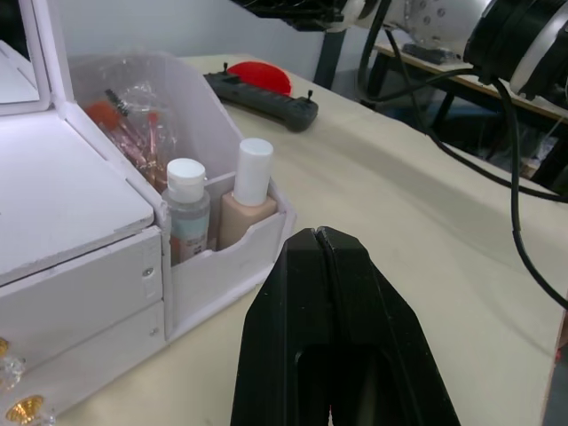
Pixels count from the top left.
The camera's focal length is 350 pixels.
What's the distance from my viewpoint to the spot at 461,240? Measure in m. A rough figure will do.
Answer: 0.41 metres or so.
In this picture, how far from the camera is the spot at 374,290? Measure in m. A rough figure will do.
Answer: Close to 0.07 metres.
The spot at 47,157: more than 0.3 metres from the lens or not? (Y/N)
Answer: N
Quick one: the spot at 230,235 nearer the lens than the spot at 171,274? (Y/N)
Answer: N
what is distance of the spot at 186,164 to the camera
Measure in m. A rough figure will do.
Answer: 0.22 metres from the camera.
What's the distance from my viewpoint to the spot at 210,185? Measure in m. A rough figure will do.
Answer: Roughly 0.25 metres from the viewpoint.
